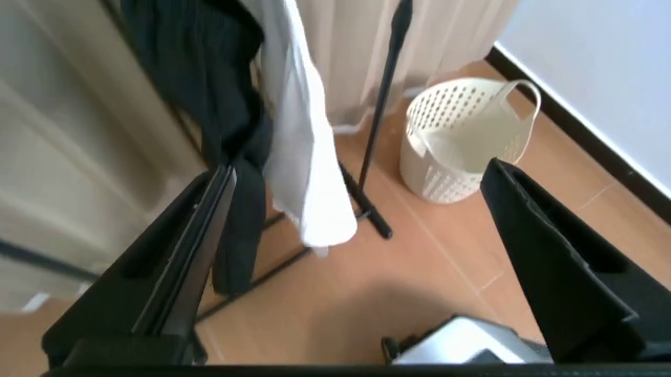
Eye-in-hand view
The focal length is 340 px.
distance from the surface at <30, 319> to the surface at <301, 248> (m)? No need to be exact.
0.9 metres
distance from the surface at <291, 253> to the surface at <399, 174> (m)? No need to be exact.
0.5 metres
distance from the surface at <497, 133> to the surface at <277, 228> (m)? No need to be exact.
0.9 metres
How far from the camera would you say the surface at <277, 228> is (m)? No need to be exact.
1.3 metres
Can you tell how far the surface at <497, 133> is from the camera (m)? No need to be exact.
1.2 metres
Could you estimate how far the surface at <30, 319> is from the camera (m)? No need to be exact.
1.1 metres
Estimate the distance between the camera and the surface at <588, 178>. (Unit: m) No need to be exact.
1.3 metres
